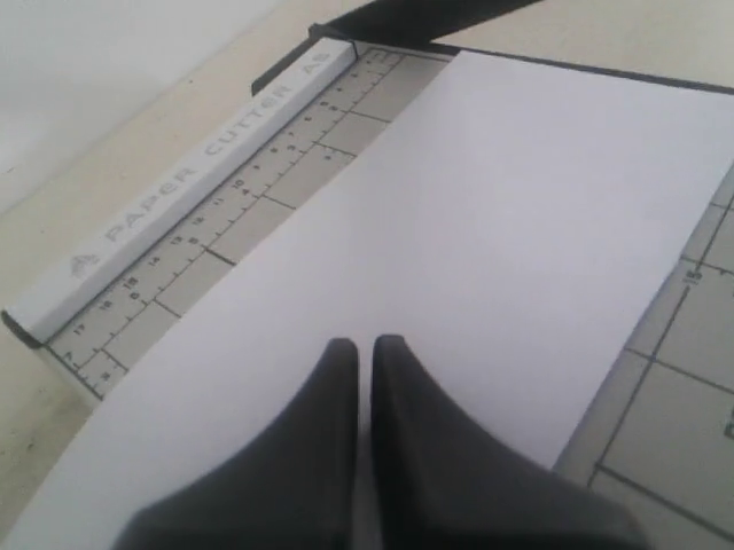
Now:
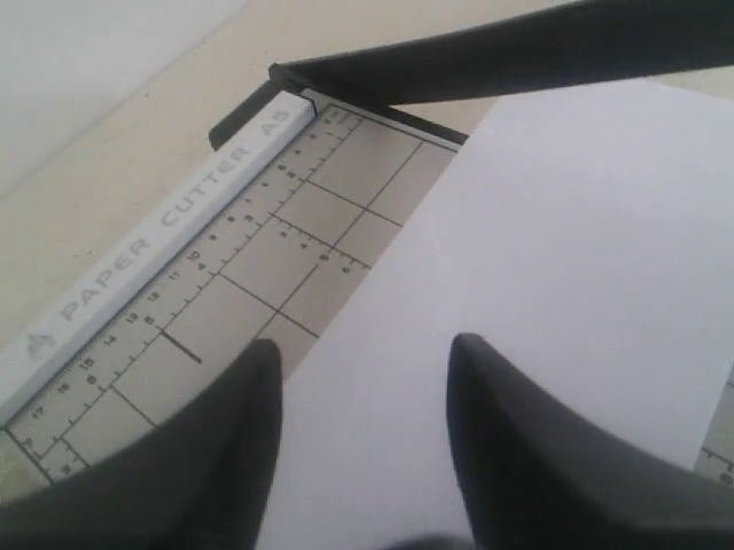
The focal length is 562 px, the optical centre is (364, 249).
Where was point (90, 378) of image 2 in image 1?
[133, 295]
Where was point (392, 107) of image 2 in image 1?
[434, 41]
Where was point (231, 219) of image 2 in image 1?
[274, 150]
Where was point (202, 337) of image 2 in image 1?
[246, 251]
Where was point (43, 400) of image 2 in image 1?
[84, 317]
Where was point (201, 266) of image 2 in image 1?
[245, 191]
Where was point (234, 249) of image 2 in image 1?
[278, 174]
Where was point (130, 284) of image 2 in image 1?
[173, 208]
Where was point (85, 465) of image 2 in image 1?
[125, 370]
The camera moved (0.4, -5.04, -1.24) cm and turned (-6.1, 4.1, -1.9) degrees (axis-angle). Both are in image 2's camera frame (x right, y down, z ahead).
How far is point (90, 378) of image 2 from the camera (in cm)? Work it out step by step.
Same point in image 1: (133, 295)
Lens distortion: small
Without the rotation = (133, 295) rotated by (6.1, -4.1, 1.9) degrees = (85, 227)
Disparity in y = 227 − 378 = -151 px
Pixels from centre = 227 − 249 = -22 px
Depth = (focal length × move down − pixels from centre × move ahead) ÷ disparity = (562 × (-5.04) − (-22) × (-1.24)) ÷ (-151) = (-2832.48 − 27.28) ÷ (-151) = -2859.76 ÷ (-151) = 18.9 cm
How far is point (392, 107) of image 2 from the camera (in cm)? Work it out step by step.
Same point in image 1: (434, 41)
Lens distortion: small
Without the rotation = (434, 41) rotated by (6.1, -4.1, 1.9) degrees = (404, -26)
Disparity in y = -26 − 107 = -133 px
Pixels from centre = -26 − 249 = -275 px
Depth = (focal length × move down − pixels from centre × move ahead) ÷ disparity = (562 × (-5.04) − (-275) × (-1.24)) ÷ (-133) = (-2832.48 − 341) ÷ (-133) = -3173.48 ÷ (-133) = 23.9 cm
